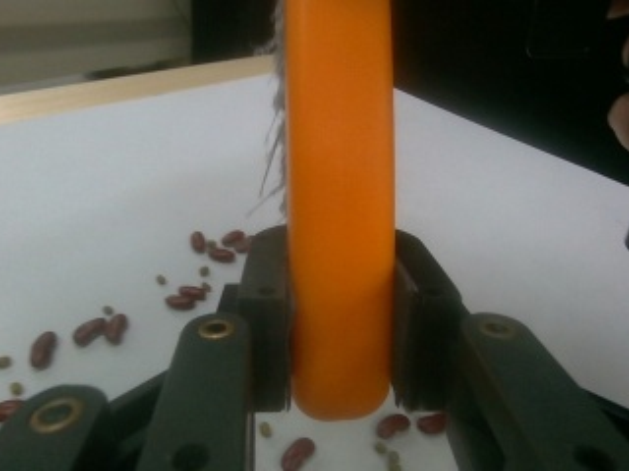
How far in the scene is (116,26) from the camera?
4.460 ft

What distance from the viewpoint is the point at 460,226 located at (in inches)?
12.89

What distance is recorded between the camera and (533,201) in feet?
1.248

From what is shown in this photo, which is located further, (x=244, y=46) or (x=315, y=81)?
(x=244, y=46)

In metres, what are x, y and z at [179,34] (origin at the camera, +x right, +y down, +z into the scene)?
(-0.495, -0.739, 1.534)

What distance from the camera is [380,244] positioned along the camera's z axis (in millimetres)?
83

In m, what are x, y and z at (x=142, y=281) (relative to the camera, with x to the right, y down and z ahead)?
(-0.093, 0.025, 0.226)

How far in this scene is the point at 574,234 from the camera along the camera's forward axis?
351 mm

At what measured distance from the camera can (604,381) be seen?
23.6 cm

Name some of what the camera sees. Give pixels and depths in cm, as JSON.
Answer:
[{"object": "brush", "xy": [339, 197], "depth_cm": 8.1}]

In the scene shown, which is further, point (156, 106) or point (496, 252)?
point (156, 106)

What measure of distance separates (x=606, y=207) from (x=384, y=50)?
40.5 cm

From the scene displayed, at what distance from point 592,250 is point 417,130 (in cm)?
20.0

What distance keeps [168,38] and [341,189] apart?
1.679 metres

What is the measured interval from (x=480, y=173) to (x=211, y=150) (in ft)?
0.802

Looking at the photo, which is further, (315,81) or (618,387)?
(618,387)

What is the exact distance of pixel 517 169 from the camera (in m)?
0.424

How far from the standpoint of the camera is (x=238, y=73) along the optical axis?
21.41 inches
